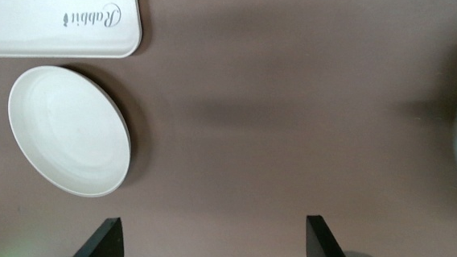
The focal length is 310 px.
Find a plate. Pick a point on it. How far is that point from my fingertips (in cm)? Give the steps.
Where the fingertips would meet: pixel (214, 221), depth ≈ 16.4 cm
Plate: pixel (69, 129), depth ≈ 45.6 cm
Ahead = object depth − fingertip depth = 45.6 − 16.4 = 29.2 cm
Right of the fingertips ≈ -23.4 cm
Down from the fingertips ≈ -2.9 cm
Straight-line distance = √(ahead² + right² + down²) = √(29.2² + (-23.4)² + (-2.9)²) = 37.5 cm
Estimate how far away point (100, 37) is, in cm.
38.2
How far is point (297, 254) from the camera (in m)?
0.42
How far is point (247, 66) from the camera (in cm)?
34.5
